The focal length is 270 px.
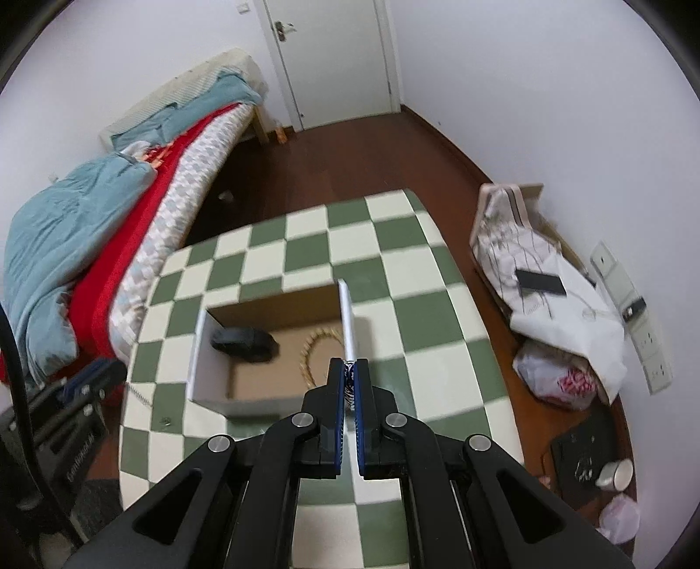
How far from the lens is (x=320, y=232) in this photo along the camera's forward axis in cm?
45.2

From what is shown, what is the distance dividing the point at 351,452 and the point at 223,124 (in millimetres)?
1525

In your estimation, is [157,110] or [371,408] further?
[157,110]

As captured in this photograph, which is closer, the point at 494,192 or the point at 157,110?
the point at 494,192

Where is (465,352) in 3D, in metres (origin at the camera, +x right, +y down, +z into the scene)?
(0.137, 0.065, 0.291)

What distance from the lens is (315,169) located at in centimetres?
149.4

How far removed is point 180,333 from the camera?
1.251 ft

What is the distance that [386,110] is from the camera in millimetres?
1926

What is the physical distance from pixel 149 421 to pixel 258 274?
303 mm

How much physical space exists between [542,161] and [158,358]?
116.2cm

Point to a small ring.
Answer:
(164, 422)

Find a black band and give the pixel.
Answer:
(245, 341)

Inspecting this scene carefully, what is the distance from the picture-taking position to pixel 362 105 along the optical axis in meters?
1.861

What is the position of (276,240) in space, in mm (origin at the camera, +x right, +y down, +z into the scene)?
(-127, -100, 461)

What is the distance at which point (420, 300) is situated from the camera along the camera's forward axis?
343mm

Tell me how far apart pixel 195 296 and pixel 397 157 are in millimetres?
1424

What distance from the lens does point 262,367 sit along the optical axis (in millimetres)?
324

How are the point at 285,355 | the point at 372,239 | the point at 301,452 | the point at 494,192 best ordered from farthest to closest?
the point at 494,192 > the point at 372,239 > the point at 285,355 > the point at 301,452

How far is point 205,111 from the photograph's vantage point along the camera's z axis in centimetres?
130.1
